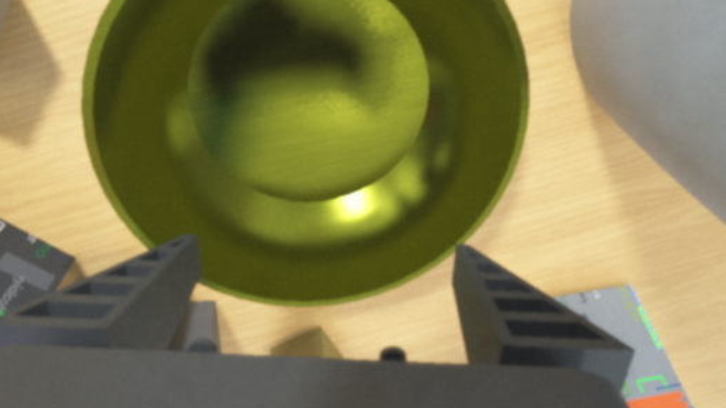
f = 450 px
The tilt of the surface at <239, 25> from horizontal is 0°.
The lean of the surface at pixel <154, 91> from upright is 40°.
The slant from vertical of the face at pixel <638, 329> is 29°.
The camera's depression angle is 56°.
